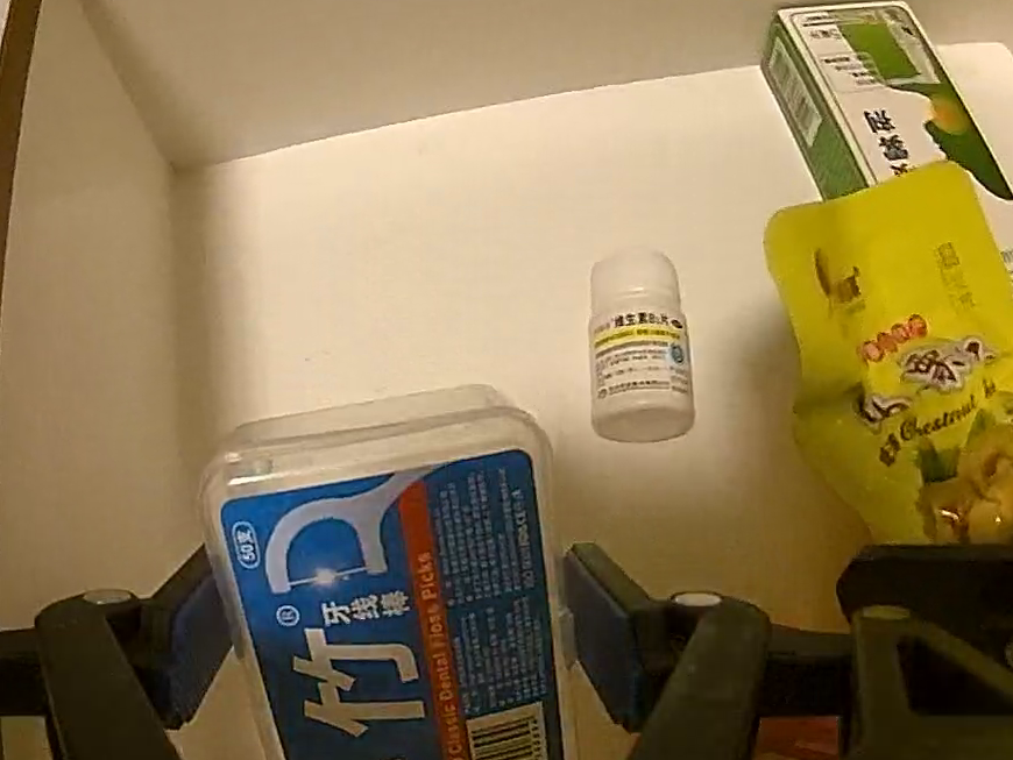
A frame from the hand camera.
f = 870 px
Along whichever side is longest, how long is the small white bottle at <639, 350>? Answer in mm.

~54 millimeters

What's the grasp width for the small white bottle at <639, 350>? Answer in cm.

~2.7 centimeters

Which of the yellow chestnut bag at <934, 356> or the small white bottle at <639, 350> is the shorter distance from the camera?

the yellow chestnut bag

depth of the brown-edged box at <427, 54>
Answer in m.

~0.266 meters

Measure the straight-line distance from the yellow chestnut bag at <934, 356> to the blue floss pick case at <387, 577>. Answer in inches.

~4.3 inches

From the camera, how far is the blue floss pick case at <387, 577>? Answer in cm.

~12.9 centimeters

